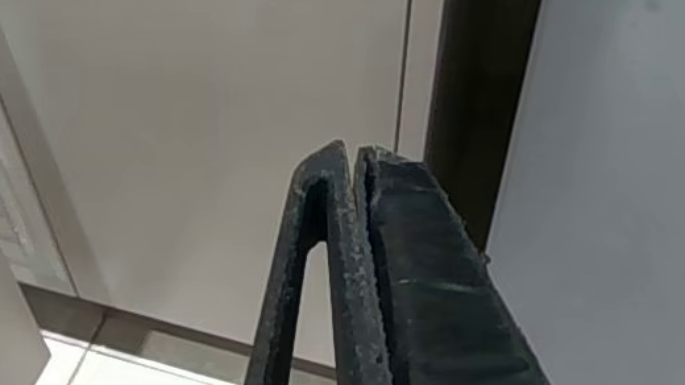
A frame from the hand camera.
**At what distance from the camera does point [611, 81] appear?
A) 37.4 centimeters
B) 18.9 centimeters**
A)

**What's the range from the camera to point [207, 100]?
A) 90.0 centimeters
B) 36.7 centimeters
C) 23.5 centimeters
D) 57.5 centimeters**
D)

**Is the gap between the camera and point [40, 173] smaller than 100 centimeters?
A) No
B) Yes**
B)

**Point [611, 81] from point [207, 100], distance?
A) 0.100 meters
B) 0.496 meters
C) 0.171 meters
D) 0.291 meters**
D)

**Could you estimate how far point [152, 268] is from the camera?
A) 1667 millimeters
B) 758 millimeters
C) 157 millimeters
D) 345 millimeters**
B)

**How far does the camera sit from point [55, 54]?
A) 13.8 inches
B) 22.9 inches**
B)

